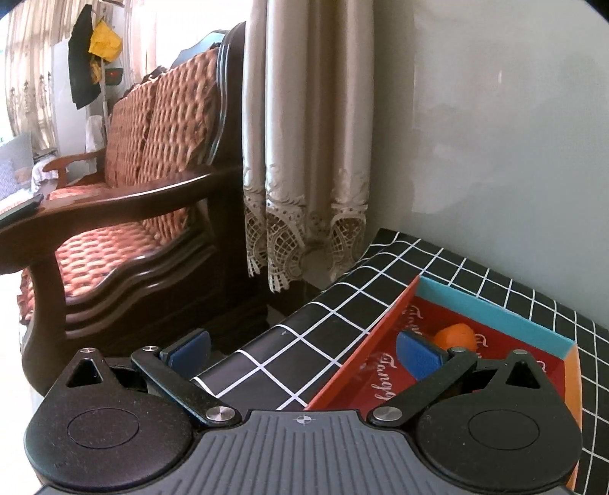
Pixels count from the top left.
- camera proximity the surface at (283, 358) vs the surface at (294, 440): the surface at (294, 440)
- the surface at (236, 186) distance from viewpoint: 523 mm
- the surface at (297, 317) camera depth: 269 mm
- distance from camera to the surface at (90, 245): 666 mm
- the surface at (465, 120)-to-surface at (133, 115) depth gap: 574 mm
- measured distance the surface at (283, 358) to the surface at (236, 186): 391 mm
